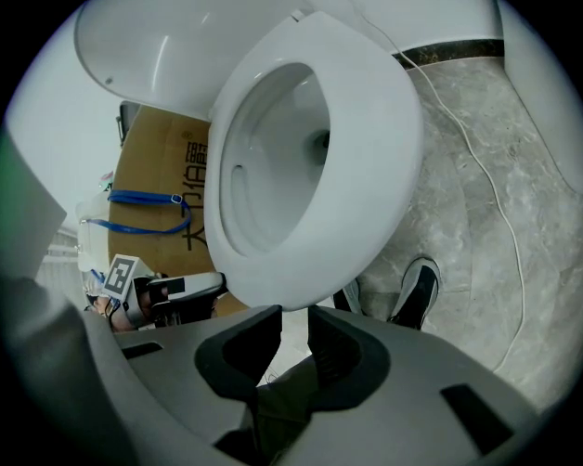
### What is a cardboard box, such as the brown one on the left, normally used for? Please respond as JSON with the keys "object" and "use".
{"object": "cardboard box", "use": "packing, storing or transporting goods"}

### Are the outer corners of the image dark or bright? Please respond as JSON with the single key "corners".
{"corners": "dark"}

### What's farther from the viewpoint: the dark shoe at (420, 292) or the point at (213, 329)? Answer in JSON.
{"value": "dark shoe at (420, 292)"}

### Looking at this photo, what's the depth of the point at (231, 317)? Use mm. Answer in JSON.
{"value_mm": 78}

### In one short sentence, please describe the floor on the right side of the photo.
The floor is grey with a marbled, stone-like pattern.

